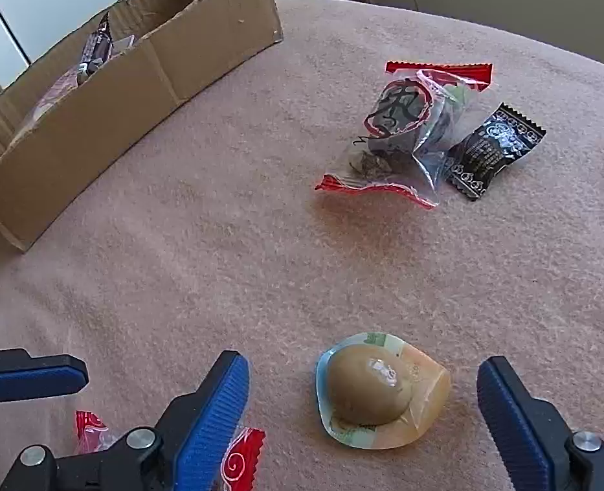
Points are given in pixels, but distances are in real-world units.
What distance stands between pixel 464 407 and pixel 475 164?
0.332ft

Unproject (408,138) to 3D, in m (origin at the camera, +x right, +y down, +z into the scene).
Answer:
(0.042, -0.043, 0.151)

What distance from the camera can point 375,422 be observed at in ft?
0.372

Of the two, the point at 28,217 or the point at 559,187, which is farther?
the point at 28,217

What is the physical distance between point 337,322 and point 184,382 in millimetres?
64

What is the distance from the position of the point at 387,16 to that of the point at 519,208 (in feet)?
0.642

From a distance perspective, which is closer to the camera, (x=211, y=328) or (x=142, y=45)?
(x=211, y=328)

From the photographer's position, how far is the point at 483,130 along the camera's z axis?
0.162 meters

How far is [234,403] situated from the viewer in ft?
0.340

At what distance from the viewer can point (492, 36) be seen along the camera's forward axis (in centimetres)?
22.0

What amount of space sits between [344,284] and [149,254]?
96 mm

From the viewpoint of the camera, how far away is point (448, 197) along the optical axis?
0.524ft

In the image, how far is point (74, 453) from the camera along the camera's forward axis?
0.439 feet

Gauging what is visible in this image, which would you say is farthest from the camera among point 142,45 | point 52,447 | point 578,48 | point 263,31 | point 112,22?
point 578,48

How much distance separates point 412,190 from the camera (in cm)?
14.9

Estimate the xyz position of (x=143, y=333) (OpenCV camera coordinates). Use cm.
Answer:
(-6.9, 3.7, 15.9)

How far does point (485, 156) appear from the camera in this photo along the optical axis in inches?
6.13
